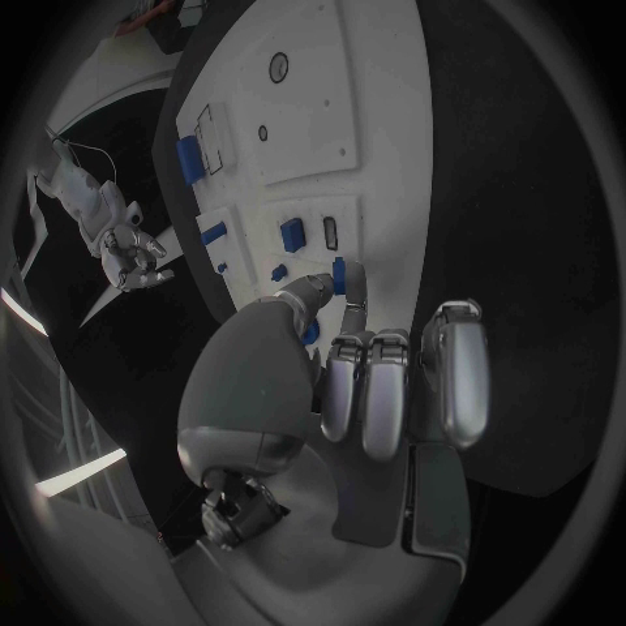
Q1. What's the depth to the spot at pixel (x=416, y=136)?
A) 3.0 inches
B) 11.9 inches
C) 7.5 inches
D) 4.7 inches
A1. A

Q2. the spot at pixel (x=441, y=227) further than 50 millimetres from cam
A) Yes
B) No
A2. A

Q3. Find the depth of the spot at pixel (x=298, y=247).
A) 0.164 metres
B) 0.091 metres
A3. A

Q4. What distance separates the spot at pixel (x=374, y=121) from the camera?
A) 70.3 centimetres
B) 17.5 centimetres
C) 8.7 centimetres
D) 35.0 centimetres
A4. C

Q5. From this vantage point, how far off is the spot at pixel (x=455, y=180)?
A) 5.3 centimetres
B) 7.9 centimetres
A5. B

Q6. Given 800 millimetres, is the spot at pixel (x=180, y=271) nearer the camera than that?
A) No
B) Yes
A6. A

